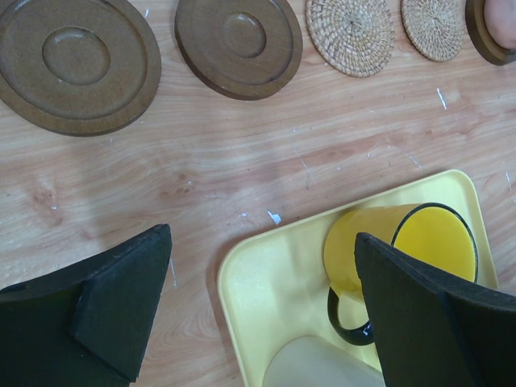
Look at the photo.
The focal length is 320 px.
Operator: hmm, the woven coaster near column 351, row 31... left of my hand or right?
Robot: right
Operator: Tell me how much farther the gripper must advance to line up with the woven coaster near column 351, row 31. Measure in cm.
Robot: about 24.4 cm
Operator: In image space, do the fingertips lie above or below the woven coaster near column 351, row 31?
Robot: below
